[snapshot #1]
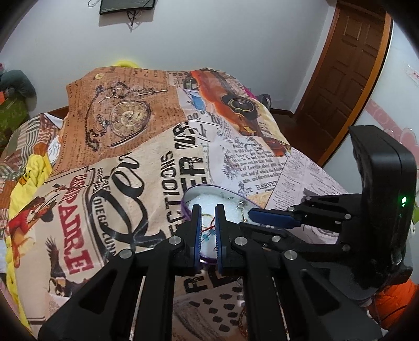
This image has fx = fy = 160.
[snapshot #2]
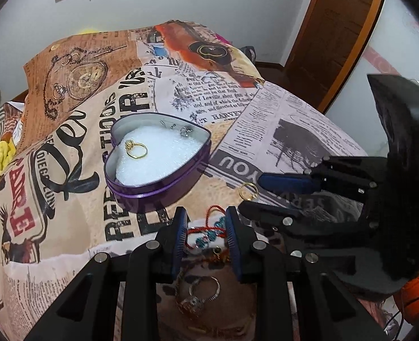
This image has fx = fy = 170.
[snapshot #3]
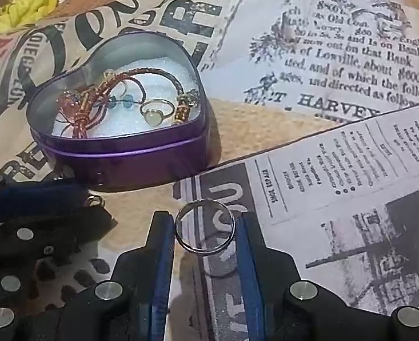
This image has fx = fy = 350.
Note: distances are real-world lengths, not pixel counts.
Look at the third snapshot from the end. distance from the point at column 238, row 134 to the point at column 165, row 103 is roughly 0.228 m
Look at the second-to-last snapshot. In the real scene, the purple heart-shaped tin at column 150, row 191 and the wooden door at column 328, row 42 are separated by 2.036 m, point to point.
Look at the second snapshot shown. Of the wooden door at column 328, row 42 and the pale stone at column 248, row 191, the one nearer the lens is the pale stone.
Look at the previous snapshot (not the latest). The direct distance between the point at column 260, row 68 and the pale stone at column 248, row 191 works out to 2.076 m.
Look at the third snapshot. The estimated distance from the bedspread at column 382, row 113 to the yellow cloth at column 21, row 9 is 0.597 m.
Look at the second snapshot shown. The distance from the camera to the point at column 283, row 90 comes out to 0.301 m.
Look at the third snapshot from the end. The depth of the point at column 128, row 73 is 0.489 m.
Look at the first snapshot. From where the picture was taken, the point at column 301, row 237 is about 0.189 m away.
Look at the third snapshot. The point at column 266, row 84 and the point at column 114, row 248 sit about 0.131 m from each other.
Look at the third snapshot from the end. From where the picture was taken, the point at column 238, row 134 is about 0.426 m away.
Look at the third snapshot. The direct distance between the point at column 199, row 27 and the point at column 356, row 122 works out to 0.132 m.
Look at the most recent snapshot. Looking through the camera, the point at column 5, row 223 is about 0.128 m away.
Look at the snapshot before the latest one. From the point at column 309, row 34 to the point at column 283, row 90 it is 1.838 m.
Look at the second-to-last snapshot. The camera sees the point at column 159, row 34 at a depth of 0.505 m.
